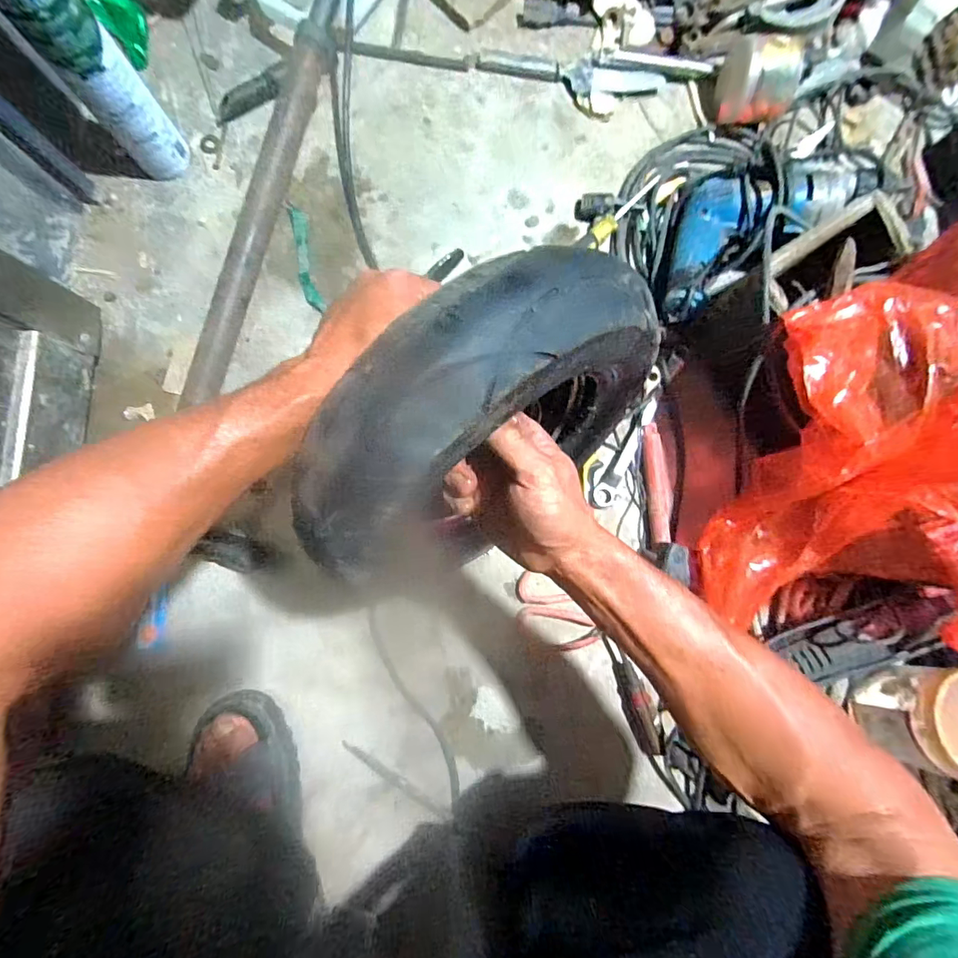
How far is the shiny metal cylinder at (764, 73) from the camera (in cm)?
57.6
